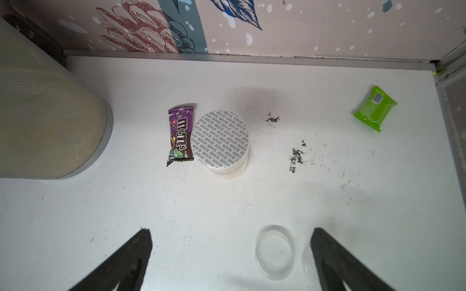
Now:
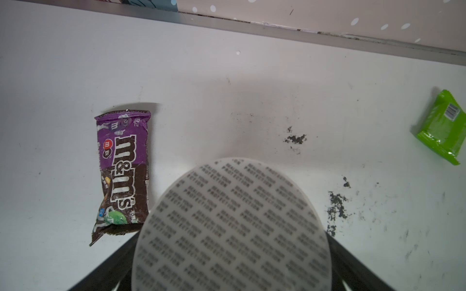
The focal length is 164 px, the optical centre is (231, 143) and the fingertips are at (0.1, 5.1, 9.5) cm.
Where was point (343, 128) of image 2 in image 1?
[303, 112]
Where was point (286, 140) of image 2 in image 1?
[267, 120]
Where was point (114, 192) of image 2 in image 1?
[177, 142]
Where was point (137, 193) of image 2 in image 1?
[187, 143]
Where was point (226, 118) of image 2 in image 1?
[233, 109]
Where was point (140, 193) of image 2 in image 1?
[188, 144]
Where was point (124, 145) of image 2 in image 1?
[182, 122]
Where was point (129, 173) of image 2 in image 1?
[184, 134]
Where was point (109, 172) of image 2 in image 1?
[175, 134]
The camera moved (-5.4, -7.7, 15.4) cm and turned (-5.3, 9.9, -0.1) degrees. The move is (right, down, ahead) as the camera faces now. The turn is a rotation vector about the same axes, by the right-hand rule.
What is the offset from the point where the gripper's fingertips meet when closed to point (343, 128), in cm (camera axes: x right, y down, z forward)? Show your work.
In image 1: (303, 112)
Lens distortion: small
Corrected for the turn = (303, 112) rotated by (5.3, -9.9, 0.1) degrees = (272, 98)
Parallax in x = 272 - 343 = -71 px
Pixels from centre = 272 - 231 = 41 px
Depth = (focal length · move right - pixels from centre · move ahead) / parallax = (164 · (-5.4) - 41 · 15.4) / (-71) = (-885.6 - 631.4) / (-71) = -1517 / (-71) = 21.4 cm
Right of the camera ≈ 14.6 cm
Down from the camera ≈ -1.8 cm
Offset = (right, down, depth) - fingertips = (14.6, -1.8, 21.4) - (0.1, 5.1, 9.5) = (14.5, -6.9, 11.9) cm
Between the fingers? no
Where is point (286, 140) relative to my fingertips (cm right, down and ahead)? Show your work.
In image 1: (267, 120)
Lens distortion: small
Corrected for the turn = (267, 120) rotated by (5.3, -9.9, 0.1) degrees = (239, 105)
Parallax in x = 239 - 286 = -47 px
Pixels from centre = 239 - 231 = 8 px
Depth = (focal length · move right - pixels from centre · move ahead) / parallax = (164 · (-5.4) - 8 · 15.4) / (-47) = (-885.6 - 123.2) / (-47) = -1008.8 / (-47) = 21.5 cm
Right of the camera = (x - centre x) · depth / focal length = (286 - 231) · 21.5 / 164 = 7.2 cm
Down from the camera = (y - centre y) · depth / focal length = (140 - 143) · 21.5 / 164 = -0.4 cm
Offset = (right, down, depth) - fingertips = (7.2, -0.4, 21.5) - (0.1, 5.1, 9.5) = (7.1, -5.5, 12.0) cm
Between the fingers? no
